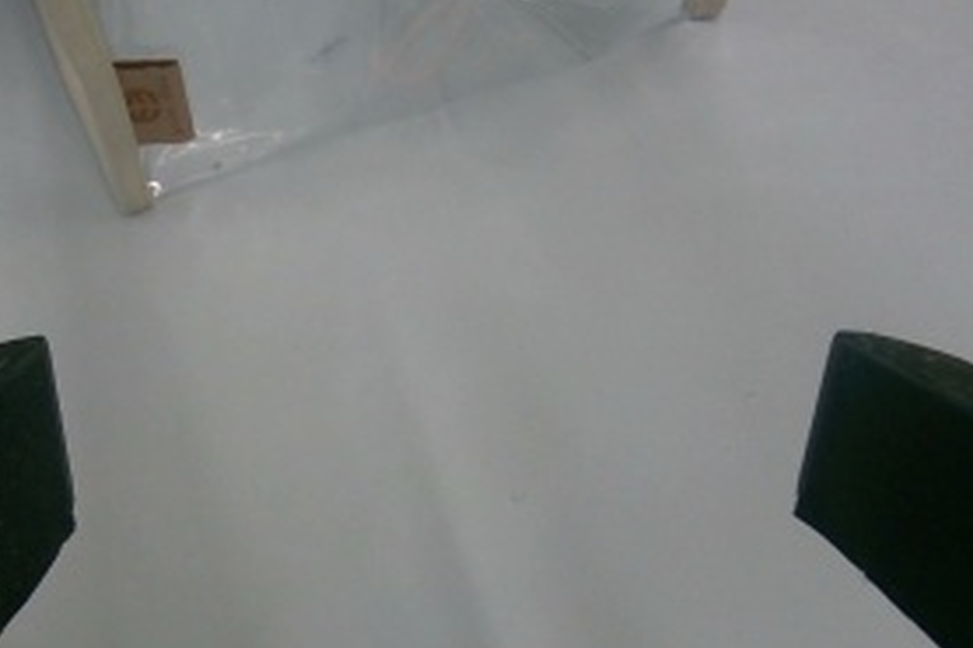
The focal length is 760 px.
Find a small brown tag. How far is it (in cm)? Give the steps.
Pixel: (152, 99)
Edges: (126, 107), (184, 94)
Apparent span = √((184 - 126)² + (107 - 94)²) = 59 px
Actual span ≈ 1.7 cm
Distance = focal length · actual span / apparent span = 760 · 1.7 / 59 = 21.9 cm
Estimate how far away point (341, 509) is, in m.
0.220
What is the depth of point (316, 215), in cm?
25.4
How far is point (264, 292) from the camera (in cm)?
24.4
